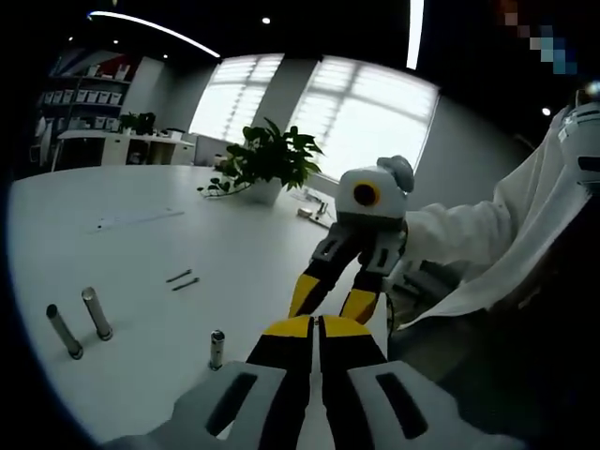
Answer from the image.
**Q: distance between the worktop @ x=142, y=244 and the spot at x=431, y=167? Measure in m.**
~2.587 metres

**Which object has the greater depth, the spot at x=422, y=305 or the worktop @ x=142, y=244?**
The spot at x=422, y=305

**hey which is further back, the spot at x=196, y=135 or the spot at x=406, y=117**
The spot at x=196, y=135

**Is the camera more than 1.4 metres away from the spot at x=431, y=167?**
Yes

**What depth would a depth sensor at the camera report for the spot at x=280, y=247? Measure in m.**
~0.510 metres

